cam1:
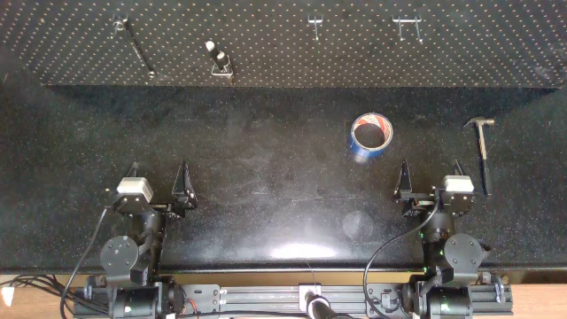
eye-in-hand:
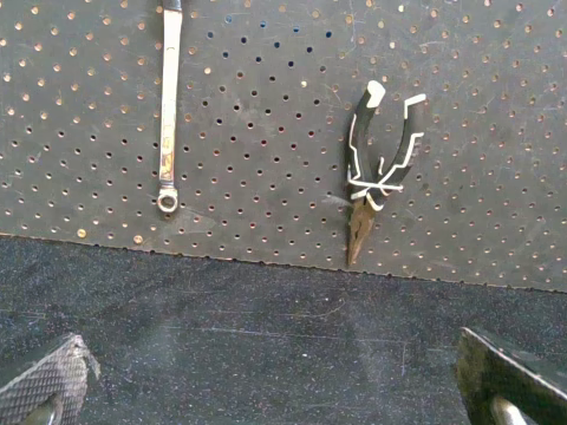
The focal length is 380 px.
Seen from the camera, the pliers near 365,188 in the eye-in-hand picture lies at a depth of 33.7 cm.
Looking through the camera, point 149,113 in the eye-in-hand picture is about 31.2 cm away.
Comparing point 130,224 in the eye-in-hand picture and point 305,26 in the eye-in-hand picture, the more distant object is point 130,224 in the eye-in-hand picture.
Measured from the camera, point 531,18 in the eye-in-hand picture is 30.9 cm away.
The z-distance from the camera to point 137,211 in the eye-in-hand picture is 34.6 cm.
